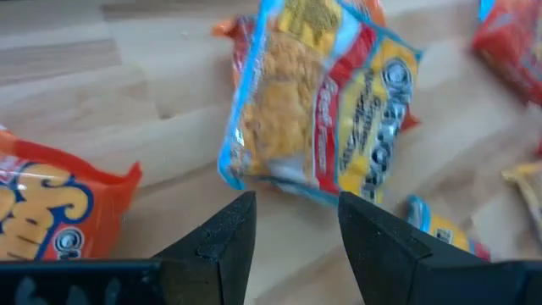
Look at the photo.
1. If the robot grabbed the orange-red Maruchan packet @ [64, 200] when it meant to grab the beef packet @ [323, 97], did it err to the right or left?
Left.
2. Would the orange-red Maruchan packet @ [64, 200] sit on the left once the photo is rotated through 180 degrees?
No.
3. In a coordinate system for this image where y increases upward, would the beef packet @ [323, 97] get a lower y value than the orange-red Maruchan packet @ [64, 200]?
No.
